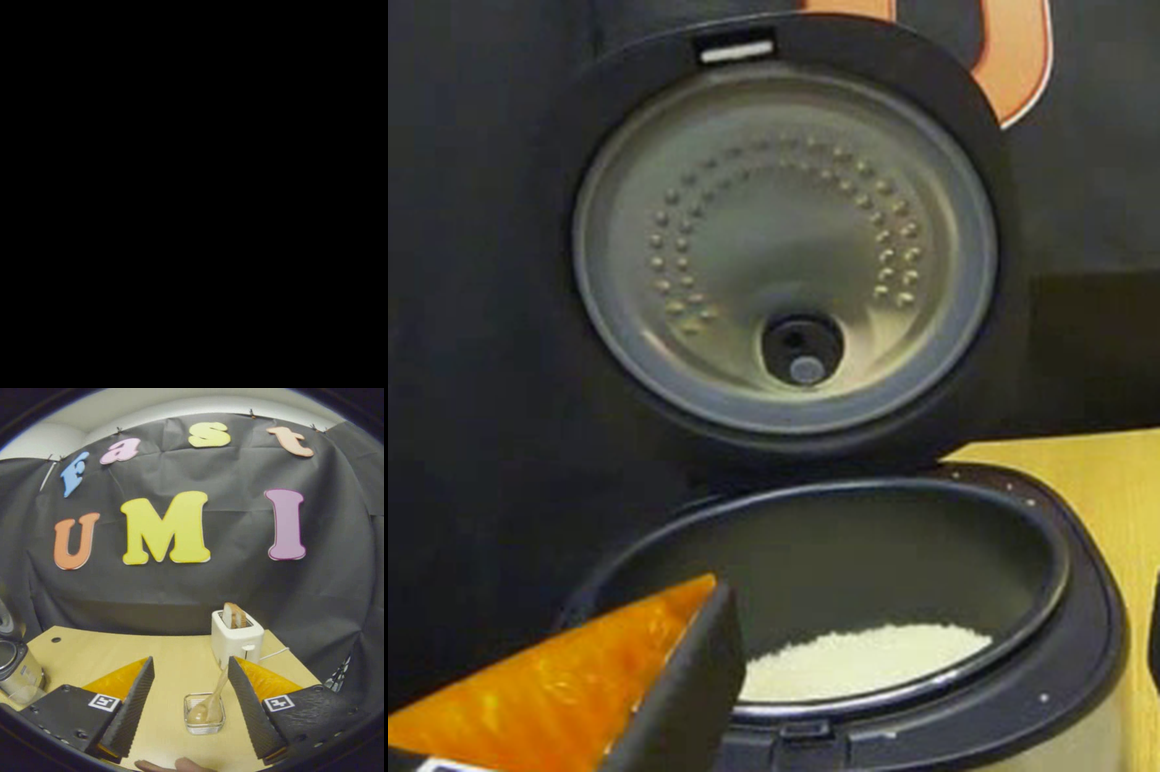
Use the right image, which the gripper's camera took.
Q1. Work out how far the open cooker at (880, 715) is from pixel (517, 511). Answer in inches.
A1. 31.1 inches

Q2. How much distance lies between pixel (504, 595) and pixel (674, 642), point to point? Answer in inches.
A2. 35.0 inches

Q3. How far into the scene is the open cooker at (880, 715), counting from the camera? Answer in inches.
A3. 8.9 inches

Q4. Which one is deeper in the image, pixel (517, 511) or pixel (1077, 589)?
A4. Pixel (517, 511)

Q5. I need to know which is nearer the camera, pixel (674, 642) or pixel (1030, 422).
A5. Pixel (674, 642)

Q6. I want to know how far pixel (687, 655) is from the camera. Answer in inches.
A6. 5.1 inches

